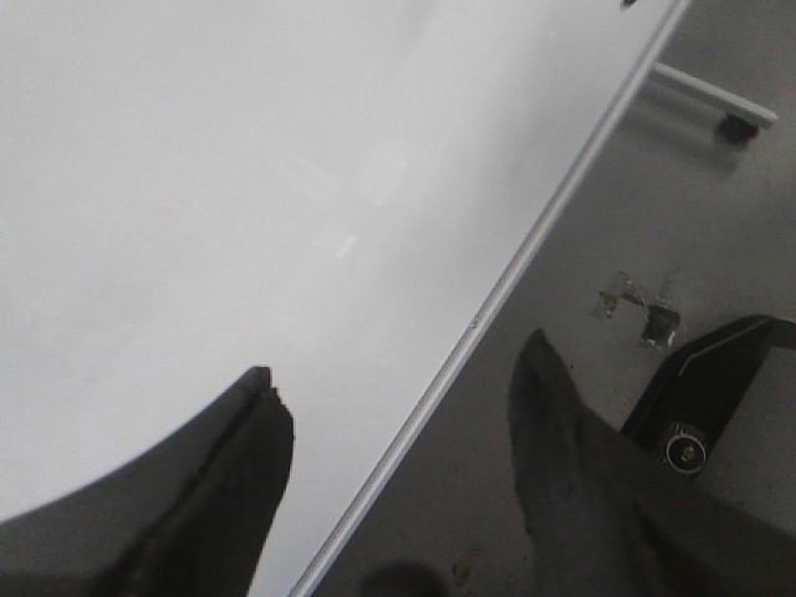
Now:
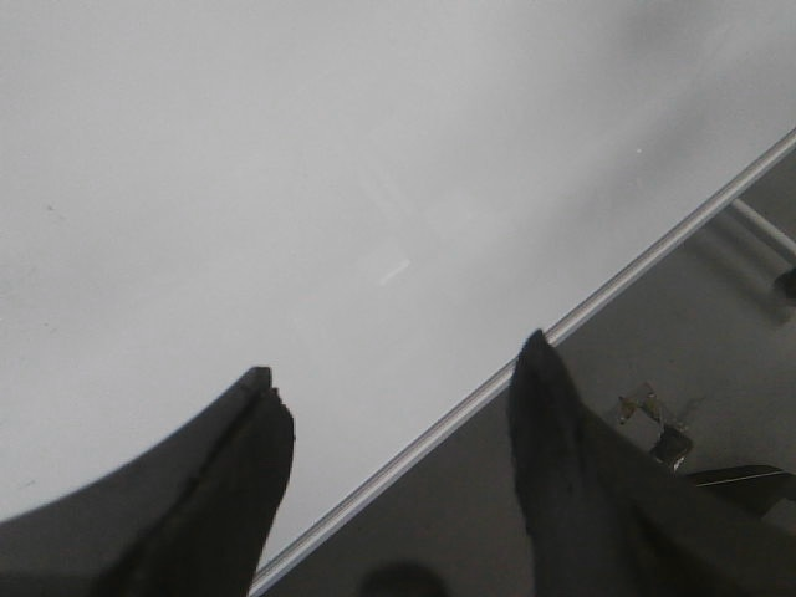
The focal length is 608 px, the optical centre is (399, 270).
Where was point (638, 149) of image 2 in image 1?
[524, 86]
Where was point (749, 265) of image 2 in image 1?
[686, 125]
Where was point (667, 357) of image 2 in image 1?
[633, 240]
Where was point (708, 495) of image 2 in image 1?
on the gripper
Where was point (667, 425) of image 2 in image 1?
[651, 306]
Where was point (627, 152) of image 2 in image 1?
[513, 92]
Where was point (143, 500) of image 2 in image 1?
on the gripper
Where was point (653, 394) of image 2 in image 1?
[630, 280]
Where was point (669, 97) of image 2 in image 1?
[538, 22]
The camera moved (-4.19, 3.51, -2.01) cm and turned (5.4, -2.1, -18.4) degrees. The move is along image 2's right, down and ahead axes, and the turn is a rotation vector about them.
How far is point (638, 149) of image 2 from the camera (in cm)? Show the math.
Match in image 1: (524, 86)
Lens distortion: small
Without the rotation = (524, 86) rotated by (-5.4, 2.1, 18.4) degrees = (587, 196)
Parallax in x = 587 − 638 = -51 px
Pixels from centre = 587 − 399 = 188 px
Depth = (focal length × move right − pixels from centre × move ahead) ÷ parallax = (608 × (-4.19) − 188 × (-2.01)) ÷ (-51) = (-2547.52 − (-377.88)) ÷ (-51) = -2169.64 ÷ (-51) = 42.5 cm
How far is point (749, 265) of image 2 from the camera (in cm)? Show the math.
Match in image 1: (686, 125)
Lens distortion: small
Without the rotation = (686, 125) rotated by (-5.4, 2.1, 18.4) degrees = (733, 283)
Parallax in y = 283 − 265 = 18 px
Pixels from centre = 283 − 270 = 13 px
Depth = (focal length × move down − pixels from centre × move ahead) ÷ parallax = (608 × 3.51 − 13 × (-2.01)) ÷ 18 = (2134.08 − (-26.13)) ÷ 18 = 2160.21 ÷ 18 = 120.0 cm
